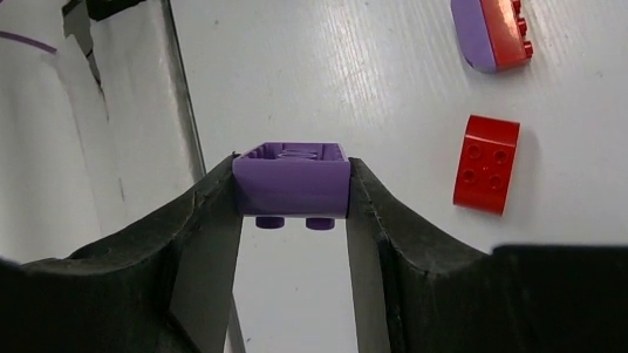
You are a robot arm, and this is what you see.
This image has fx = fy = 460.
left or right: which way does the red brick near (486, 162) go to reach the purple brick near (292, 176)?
left
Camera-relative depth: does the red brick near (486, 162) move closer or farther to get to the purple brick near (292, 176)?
closer
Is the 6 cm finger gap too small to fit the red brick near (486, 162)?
no
